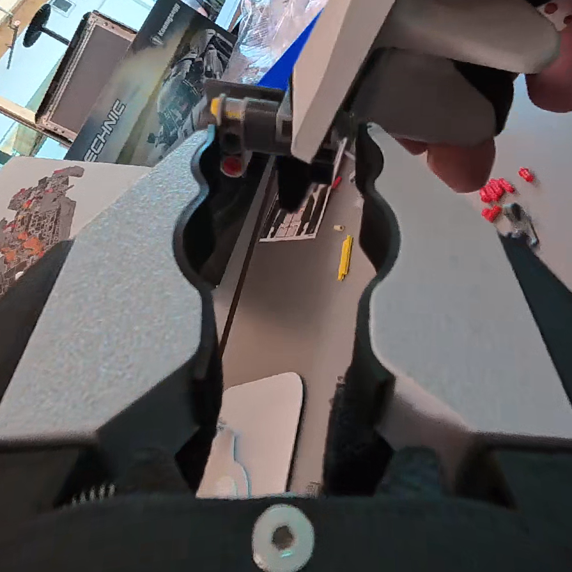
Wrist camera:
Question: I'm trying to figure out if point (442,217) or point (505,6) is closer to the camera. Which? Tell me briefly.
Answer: Point (442,217), by the look of it.

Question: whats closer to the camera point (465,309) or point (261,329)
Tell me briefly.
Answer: Point (465,309) is nearer the lens.

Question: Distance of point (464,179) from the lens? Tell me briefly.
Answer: Approximately 158 mm.

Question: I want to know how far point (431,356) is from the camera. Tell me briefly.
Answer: It's roughly 75 mm from the lens.

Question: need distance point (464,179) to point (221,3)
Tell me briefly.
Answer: It comes to 4034 mm.

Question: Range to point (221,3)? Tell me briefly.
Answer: It's roughly 3539 mm from the lens.

